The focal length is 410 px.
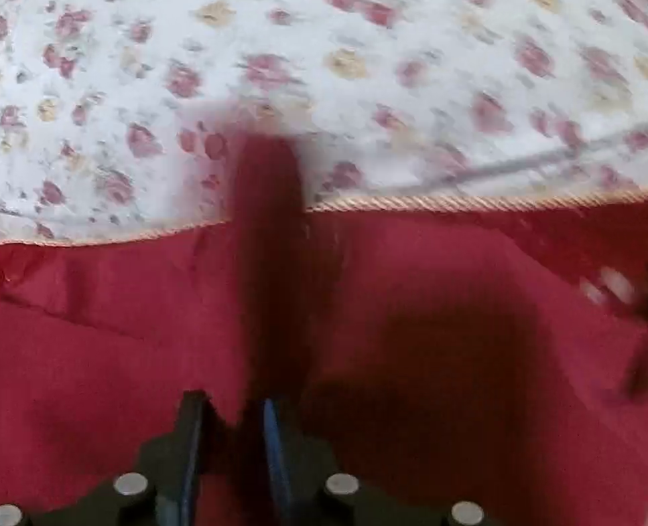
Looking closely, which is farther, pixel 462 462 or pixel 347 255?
pixel 347 255

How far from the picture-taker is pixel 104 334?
209 millimetres

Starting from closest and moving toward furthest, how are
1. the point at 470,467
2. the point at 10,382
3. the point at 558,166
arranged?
the point at 470,467 → the point at 10,382 → the point at 558,166

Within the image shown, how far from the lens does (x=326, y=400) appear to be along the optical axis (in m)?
0.17

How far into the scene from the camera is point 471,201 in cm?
28.8

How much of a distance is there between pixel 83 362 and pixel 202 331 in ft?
0.23

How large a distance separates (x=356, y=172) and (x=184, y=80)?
0.469 feet

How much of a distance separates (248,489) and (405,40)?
281 mm

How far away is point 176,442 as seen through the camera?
88 millimetres

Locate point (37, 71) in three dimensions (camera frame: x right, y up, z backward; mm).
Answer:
(-249, 188, -280)

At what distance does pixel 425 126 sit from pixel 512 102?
70 mm

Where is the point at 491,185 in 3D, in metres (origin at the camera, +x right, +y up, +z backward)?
(0.125, 0.057, -0.281)

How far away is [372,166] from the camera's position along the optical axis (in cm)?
28.6

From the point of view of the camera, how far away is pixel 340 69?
0.861 ft

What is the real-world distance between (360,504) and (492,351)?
12.3cm

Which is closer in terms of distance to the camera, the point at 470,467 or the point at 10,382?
the point at 470,467

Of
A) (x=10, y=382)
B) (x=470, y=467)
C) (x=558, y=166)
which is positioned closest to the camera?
(x=470, y=467)

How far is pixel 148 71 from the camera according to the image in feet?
0.89

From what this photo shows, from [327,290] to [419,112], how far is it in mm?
140

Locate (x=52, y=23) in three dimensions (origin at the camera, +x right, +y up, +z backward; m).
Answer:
(-0.225, 0.228, -0.264)

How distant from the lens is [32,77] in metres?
0.28

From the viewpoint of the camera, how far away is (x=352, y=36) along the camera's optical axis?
256mm
